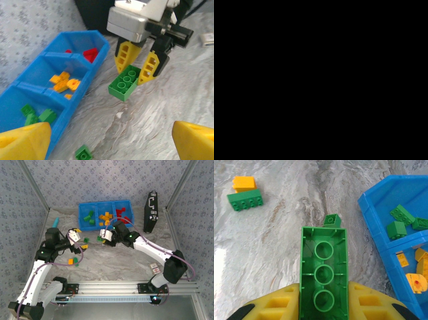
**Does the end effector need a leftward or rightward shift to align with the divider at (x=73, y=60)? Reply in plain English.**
Compared with the jaws, the divider at (x=73, y=60) is off to the left.

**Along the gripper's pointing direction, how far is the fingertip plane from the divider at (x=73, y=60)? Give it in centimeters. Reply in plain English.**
In the pointing direction, the distance still to close between the jaws and the divider at (x=73, y=60) is 37.1cm.

